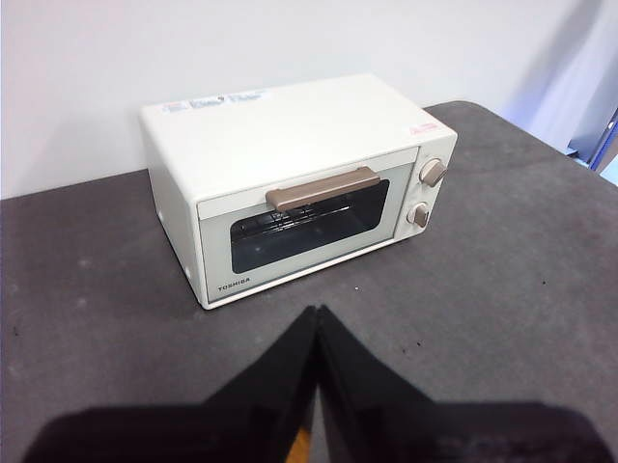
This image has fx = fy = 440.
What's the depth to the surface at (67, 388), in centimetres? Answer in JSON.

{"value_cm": 49.3}

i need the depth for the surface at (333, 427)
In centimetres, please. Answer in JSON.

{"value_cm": 9.9}

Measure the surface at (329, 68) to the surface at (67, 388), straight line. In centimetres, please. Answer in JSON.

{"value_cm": 71.2}

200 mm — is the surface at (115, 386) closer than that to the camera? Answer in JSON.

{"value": false}

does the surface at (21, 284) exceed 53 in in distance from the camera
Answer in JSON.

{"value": false}

